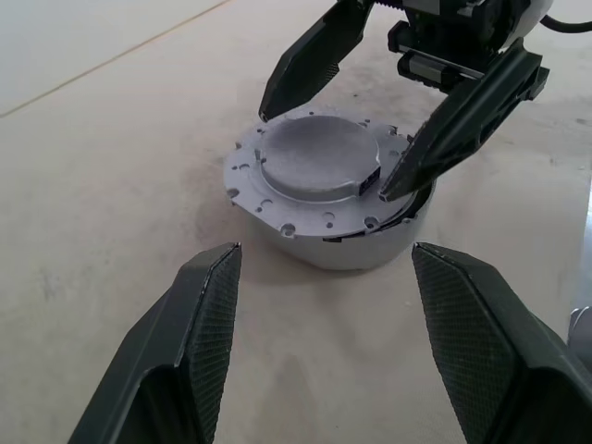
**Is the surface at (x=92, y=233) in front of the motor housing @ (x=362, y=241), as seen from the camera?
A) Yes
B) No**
B) No

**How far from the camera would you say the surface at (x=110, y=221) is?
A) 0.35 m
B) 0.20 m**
B) 0.20 m

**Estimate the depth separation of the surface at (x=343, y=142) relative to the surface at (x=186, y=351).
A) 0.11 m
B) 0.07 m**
A) 0.11 m

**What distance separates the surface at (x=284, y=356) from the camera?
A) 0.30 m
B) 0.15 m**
B) 0.15 m

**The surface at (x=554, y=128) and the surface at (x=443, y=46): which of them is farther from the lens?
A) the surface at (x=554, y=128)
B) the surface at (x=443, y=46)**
A) the surface at (x=554, y=128)

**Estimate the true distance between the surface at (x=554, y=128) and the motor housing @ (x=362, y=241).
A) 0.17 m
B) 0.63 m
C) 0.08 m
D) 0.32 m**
A) 0.17 m

